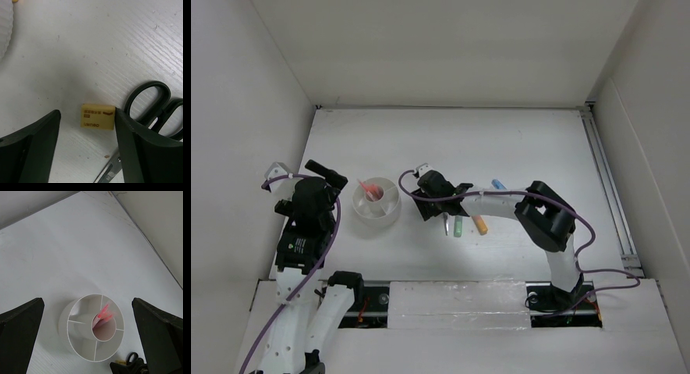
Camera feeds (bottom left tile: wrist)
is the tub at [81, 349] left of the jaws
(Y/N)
Y
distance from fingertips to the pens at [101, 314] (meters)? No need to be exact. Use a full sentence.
The Euclidean distance from the gripper fingertips to the pens at [101, 314] is 0.17 m.
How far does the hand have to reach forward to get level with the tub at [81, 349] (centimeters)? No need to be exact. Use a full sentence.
Counting only the direction the gripper points, the tub at [81, 349] is ahead of the jaw tips by 2 cm.
